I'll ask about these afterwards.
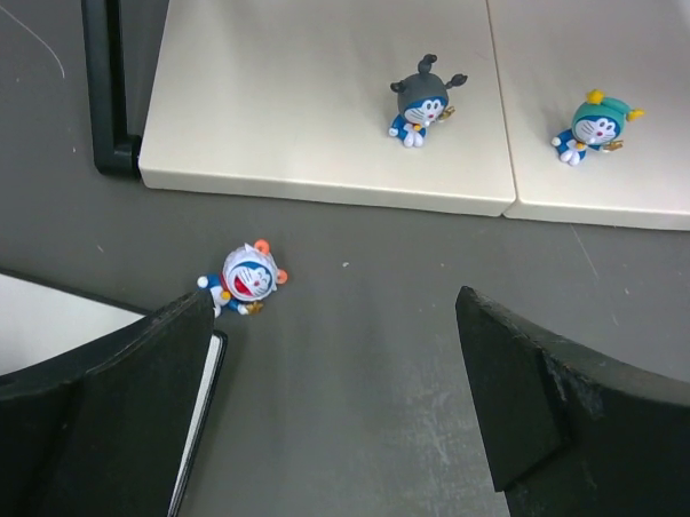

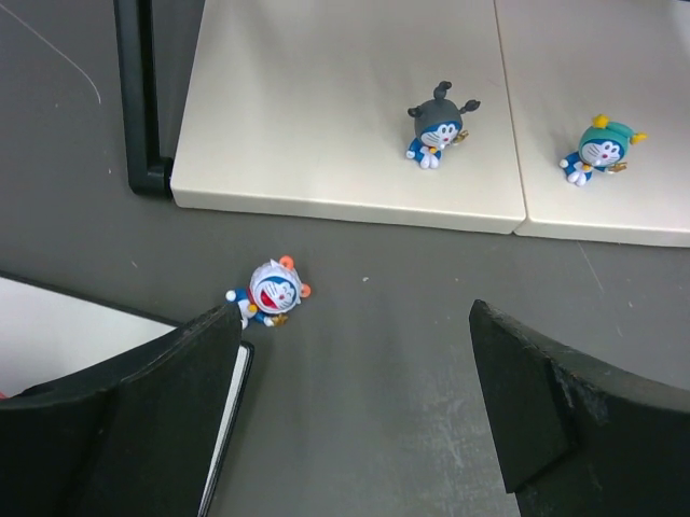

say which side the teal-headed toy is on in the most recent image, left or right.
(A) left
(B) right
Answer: B
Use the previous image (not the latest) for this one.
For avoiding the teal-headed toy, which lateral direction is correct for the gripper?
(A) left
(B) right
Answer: A
